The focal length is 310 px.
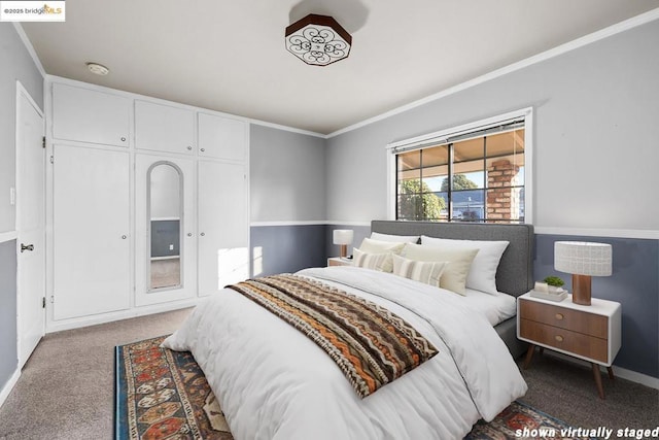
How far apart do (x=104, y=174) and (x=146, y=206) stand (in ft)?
1.73

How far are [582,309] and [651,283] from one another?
1.85ft

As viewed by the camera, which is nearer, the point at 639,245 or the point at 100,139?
the point at 639,245

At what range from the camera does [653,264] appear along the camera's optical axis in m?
2.13

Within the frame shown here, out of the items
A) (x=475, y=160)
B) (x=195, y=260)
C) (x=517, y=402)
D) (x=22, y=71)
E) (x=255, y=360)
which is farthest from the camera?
(x=195, y=260)

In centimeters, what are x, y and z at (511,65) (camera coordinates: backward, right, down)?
(-284, 166, -141)

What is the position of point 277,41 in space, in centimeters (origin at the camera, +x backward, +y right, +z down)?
(-250, -42, -144)

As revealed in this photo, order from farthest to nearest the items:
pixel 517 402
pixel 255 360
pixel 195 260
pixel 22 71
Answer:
pixel 195 260, pixel 22 71, pixel 517 402, pixel 255 360

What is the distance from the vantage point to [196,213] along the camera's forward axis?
13.1ft

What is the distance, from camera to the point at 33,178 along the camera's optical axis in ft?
9.09

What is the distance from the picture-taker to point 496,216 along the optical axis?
10.2 feet

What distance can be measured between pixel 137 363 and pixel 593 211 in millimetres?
3738

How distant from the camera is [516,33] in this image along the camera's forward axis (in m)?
2.35

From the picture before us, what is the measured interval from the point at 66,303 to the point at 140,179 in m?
1.49

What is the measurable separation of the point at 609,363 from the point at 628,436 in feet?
1.39

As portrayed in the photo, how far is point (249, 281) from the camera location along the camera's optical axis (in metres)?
2.62

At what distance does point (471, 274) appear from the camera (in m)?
2.67

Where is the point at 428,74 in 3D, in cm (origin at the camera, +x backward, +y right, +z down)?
(-303, 97, -142)

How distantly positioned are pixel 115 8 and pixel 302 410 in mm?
2715

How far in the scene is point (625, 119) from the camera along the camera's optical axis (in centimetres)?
225

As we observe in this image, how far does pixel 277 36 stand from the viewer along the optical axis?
2.44m

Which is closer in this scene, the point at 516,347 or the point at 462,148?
the point at 516,347

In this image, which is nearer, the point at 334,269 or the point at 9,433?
the point at 9,433
